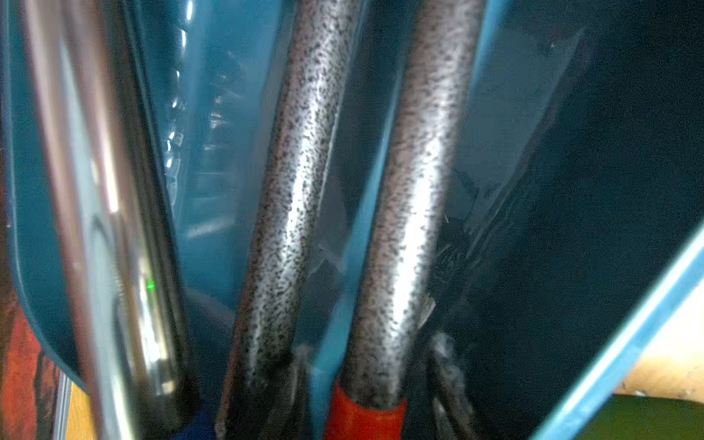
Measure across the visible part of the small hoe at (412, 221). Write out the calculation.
Physical size ≈ 1.9 cm
Opposite edges: (375, 214), (440, 227)
Apparent size = √((440 − 375)² + (227 − 214)²) = 66 px
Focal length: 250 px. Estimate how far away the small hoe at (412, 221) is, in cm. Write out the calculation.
Distance = focal length × physical size ÷ apparent size = 250 × 1.9 ÷ 66 = 7.2 cm
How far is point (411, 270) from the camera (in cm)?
7.0
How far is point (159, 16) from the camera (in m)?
0.13
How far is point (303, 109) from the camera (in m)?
0.08
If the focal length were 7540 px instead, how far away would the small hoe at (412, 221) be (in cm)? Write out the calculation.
Distance = focal length × physical size ÷ apparent size = 7540 × 1.9 ÷ 66 = 217.1 cm
